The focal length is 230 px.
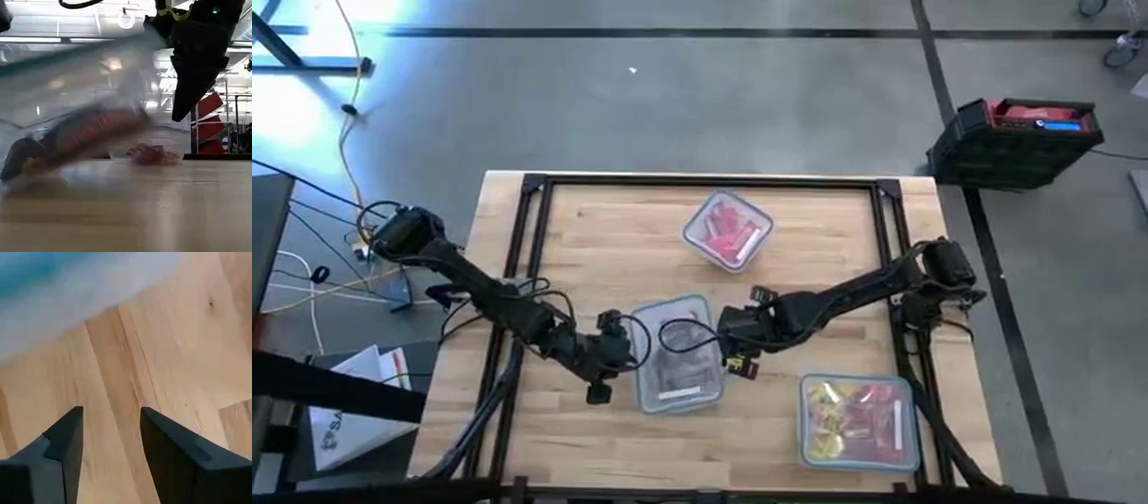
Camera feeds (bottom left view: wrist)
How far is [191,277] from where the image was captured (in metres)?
0.201

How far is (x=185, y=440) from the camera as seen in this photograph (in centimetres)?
7.4

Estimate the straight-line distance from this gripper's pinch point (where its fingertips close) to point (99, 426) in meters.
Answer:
0.074

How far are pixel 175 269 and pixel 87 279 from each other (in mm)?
76

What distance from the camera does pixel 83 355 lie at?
17.6cm

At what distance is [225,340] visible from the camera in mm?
208

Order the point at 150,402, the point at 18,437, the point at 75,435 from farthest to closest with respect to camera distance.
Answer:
the point at 150,402 → the point at 18,437 → the point at 75,435

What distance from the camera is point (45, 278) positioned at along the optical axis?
16.9 centimetres

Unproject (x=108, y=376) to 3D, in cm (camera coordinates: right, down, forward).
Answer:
(-1.4, -0.1, 18.1)

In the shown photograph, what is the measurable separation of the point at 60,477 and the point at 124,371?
130 mm

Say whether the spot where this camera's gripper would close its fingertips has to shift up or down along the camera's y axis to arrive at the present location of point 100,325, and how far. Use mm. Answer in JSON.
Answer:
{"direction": "up", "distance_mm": 61}

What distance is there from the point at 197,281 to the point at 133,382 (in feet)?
0.338

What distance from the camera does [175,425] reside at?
0.283ft

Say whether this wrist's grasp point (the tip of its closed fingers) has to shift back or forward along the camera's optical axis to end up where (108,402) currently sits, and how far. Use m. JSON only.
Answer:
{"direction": "forward", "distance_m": 0.071}

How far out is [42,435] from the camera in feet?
0.236

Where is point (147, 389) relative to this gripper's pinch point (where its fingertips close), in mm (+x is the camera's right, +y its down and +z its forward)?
(21, -9, 79)

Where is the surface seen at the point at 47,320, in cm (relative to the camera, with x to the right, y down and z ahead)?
(-6.1, -4.5, 16.9)

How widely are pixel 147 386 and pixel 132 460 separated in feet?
0.201

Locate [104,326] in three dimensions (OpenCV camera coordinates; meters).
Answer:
(-0.018, -0.041, 0.181)

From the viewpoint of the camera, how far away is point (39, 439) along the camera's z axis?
0.226ft

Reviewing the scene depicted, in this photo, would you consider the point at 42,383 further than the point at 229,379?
No

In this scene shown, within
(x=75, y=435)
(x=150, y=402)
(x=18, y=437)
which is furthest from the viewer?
(x=150, y=402)

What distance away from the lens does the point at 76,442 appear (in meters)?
0.081

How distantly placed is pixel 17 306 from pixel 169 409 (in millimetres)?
146

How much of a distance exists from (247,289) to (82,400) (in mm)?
175

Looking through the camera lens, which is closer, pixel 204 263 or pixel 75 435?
pixel 75 435

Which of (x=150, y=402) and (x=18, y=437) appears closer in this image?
(x=18, y=437)
